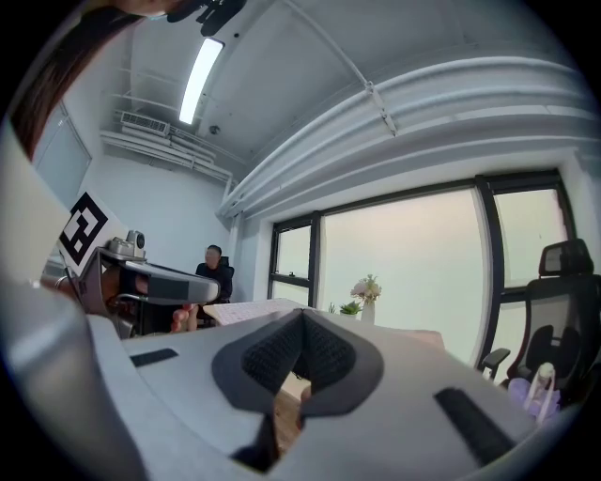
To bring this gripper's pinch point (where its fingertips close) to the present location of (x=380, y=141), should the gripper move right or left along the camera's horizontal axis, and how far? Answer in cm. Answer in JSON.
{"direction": "right", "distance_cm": 56.6}

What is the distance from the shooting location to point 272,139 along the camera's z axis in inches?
86.50

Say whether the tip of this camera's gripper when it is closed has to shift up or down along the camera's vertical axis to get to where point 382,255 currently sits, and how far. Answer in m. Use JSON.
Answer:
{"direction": "down", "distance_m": 0.081}

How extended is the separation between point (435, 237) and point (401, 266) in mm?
380

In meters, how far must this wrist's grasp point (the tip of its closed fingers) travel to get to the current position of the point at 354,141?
1.171

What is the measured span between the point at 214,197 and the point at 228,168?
662 millimetres

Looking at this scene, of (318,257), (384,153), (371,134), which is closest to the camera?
(371,134)

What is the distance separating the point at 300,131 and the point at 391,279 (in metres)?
1.433

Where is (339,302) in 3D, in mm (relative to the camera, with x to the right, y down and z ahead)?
(375, 676, 1447)

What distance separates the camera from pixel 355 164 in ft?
3.810

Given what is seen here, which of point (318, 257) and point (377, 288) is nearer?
point (377, 288)

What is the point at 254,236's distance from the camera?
2284 millimetres

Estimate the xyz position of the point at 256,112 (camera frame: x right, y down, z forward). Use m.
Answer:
(-0.722, -1.930, 1.637)

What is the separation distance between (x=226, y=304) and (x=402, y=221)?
1.690m

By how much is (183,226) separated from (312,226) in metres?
2.301

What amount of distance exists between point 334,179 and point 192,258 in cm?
264.9

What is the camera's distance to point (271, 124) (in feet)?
6.168

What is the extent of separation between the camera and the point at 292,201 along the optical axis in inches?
68.31

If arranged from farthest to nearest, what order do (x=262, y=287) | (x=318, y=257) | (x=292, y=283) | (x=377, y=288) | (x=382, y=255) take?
(x=262, y=287) → (x=292, y=283) → (x=318, y=257) → (x=382, y=255) → (x=377, y=288)

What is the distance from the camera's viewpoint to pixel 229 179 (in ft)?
8.232

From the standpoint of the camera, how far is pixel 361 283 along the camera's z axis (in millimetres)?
720

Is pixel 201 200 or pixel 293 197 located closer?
pixel 293 197

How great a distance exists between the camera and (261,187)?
1.651m

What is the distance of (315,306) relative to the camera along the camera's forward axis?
1.566m

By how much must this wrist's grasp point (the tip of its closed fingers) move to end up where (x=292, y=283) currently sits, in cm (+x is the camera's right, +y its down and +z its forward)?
(-16.6, 54.0, 182.1)

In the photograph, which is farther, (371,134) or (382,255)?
(382,255)

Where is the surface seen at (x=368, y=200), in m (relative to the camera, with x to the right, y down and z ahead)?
(0.642, -0.406, 1.334)
